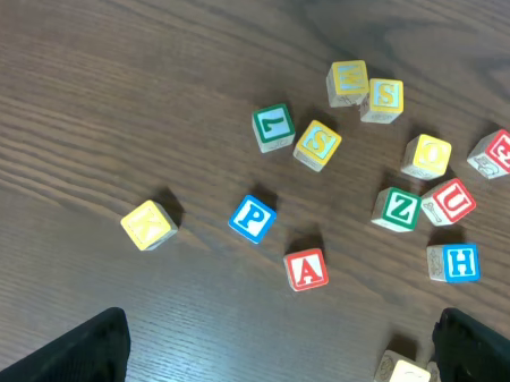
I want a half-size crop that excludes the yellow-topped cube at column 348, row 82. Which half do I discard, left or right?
right
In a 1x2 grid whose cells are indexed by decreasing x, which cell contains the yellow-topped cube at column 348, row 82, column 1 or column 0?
column 0
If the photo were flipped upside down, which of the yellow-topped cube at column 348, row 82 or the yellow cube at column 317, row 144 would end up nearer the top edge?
the yellow cube
